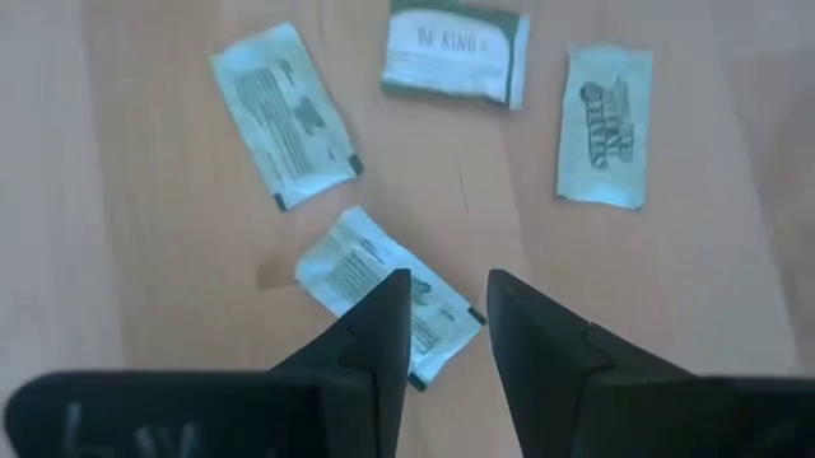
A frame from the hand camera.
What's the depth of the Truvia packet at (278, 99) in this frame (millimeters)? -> Roughly 146 mm.
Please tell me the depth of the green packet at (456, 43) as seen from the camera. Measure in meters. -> Roughly 0.152 m.
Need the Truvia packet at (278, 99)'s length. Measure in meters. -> Roughly 0.062 m.
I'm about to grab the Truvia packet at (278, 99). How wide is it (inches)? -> Roughly 1.3 in.
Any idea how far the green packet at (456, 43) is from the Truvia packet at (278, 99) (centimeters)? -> Roughly 6.8 cm.
